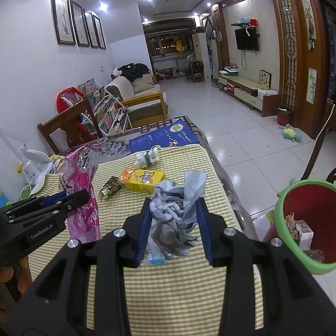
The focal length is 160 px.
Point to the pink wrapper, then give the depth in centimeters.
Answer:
(84, 223), 16.9 centimeters

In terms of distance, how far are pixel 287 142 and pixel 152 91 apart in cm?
253.0

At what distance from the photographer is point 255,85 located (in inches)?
89.30

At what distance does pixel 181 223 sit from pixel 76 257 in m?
0.086

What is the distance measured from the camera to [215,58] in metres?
3.617

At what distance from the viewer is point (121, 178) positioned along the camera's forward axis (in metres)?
0.452

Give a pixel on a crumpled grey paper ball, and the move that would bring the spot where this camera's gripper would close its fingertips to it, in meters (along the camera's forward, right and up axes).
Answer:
(176, 207), offset (-0.002, 0.000, -0.001)

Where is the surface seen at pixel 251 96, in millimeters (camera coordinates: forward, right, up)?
(2230, 1414, 1200)

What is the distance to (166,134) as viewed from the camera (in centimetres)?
64.6

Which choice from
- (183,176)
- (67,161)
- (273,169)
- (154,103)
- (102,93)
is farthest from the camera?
(154,103)

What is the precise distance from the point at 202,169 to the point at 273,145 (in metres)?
1.620

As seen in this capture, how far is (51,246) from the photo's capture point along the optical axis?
1.101 feet

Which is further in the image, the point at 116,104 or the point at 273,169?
the point at 116,104

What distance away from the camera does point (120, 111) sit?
68.33 inches

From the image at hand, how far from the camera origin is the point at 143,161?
489 millimetres

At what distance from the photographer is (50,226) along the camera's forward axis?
0.099 meters

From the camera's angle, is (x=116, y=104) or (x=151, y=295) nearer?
(x=151, y=295)

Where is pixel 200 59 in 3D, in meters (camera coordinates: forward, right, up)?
(3.956, 0.969, 3.317)

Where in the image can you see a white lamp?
[33,159]

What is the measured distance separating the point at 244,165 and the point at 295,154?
70.8 centimetres
